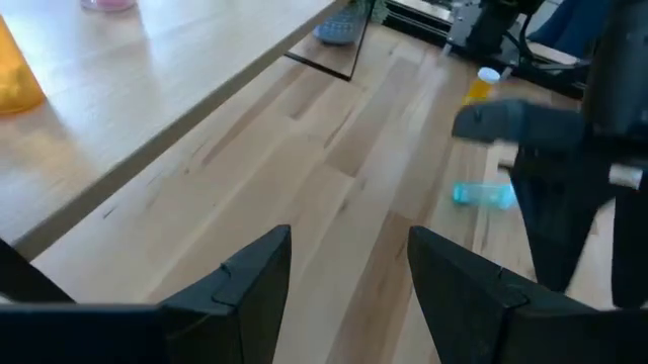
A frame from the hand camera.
Depth check: is point (152, 50) in front of point (392, 184) from the camera's point of view? yes
how far between point (425, 128) and point (152, 50)
(in cm) Leave out the unit. 33.0
closer to camera: point (431, 212) or point (95, 131)? point (95, 131)
Camera-to-point (634, 165) range? (in cm) Leave out the unit. 14.3
Point (218, 289) is how far from the camera? (in cm) Leave out the unit. 6.3
